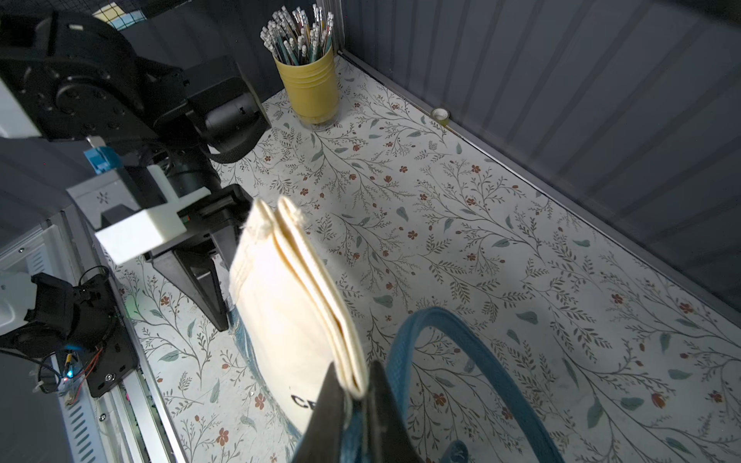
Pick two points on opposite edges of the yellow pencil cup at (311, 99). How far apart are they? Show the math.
Real span ≈ 12.4 cm
Edges: (305, 64), (316, 124)
Span in pixels = √((316 − 305)² + (124 − 64)²) = 61 px
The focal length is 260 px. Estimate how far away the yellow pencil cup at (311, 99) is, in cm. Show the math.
Depth = focal length × real span / span in pixels = 260 × 12.4 / 61 = 52.9 cm
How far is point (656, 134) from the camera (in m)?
0.367
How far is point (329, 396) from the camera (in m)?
0.068
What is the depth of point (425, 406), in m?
0.370
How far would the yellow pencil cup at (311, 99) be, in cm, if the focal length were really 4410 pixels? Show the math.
Depth = focal length × real span / span in pixels = 4410 × 12.4 / 61 = 896.5 cm
